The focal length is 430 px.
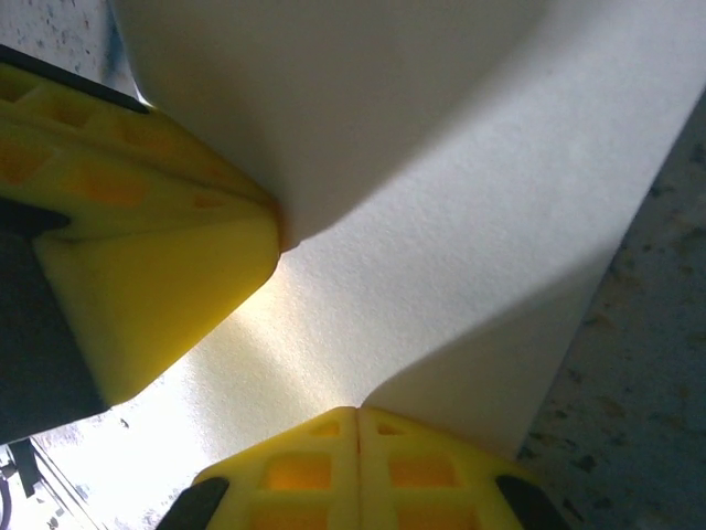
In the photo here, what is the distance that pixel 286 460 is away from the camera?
2.80 inches

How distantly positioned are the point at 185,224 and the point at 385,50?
0.129 feet

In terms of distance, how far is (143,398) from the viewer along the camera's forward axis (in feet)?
0.52

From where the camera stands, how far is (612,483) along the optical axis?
0.07m

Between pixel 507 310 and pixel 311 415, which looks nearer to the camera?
pixel 507 310

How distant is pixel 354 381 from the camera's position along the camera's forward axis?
9.0 cm

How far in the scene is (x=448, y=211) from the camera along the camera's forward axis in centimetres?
6.6

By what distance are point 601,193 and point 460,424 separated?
0.151ft

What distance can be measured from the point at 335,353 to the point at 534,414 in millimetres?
40

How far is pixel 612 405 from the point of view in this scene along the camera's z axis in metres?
0.06

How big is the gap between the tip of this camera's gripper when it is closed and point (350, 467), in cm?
2.7

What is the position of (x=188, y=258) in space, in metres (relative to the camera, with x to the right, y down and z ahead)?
(-0.026, -0.002, 0.066)

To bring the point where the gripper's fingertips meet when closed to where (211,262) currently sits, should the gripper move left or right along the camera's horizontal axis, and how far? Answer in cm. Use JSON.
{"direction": "left", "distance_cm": 2.5}

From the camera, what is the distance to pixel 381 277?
0.08m

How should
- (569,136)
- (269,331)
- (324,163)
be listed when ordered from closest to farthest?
(569,136) < (324,163) < (269,331)

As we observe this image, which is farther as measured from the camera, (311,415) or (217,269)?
(311,415)

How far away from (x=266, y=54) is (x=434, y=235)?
4.4 centimetres

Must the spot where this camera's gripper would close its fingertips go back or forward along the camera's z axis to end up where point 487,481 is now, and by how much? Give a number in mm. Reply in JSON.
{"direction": "back", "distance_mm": 31}

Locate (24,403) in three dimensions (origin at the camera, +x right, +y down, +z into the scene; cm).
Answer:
(-5.0, 2.0, 6.5)

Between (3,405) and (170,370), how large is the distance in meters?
0.08

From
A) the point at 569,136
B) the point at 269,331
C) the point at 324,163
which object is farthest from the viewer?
the point at 269,331

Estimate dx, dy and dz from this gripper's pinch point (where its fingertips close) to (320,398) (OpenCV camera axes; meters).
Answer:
(-0.009, -0.005, 0.005)

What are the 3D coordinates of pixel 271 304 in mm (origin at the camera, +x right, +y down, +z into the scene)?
(-19, 8, 98)

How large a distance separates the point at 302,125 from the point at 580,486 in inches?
2.98

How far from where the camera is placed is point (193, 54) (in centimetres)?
8.7

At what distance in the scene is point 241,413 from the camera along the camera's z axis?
4.78 inches
